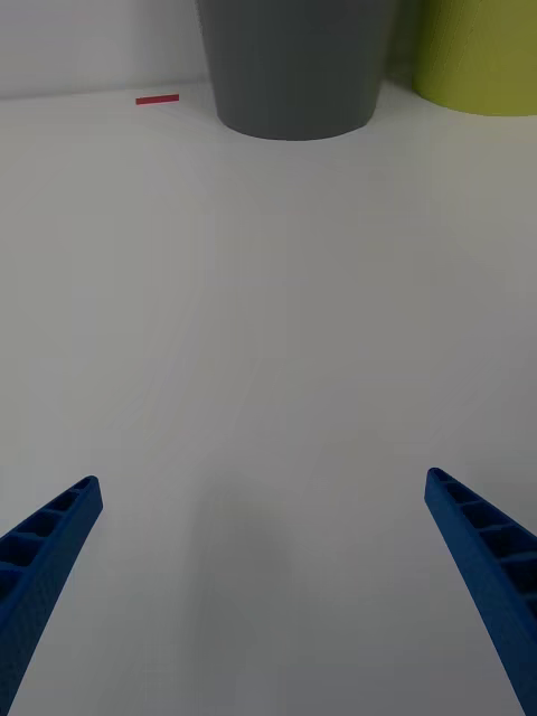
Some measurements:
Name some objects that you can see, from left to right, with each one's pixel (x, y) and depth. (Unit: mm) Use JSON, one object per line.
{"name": "red strip", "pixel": [175, 97], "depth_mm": 461}
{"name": "dark gray pot", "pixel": [284, 69], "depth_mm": 343}

